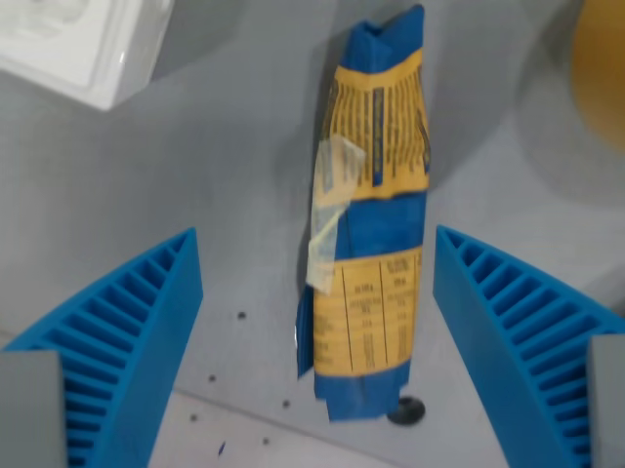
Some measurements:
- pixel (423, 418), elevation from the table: 0 mm.
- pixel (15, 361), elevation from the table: 138 mm.
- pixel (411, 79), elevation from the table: 25 mm.
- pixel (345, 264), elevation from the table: 26 mm.
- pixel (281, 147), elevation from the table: 0 mm.
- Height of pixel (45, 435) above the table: 147 mm.
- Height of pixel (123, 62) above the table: 41 mm.
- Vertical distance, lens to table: 211 mm.
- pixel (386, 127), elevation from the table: 29 mm.
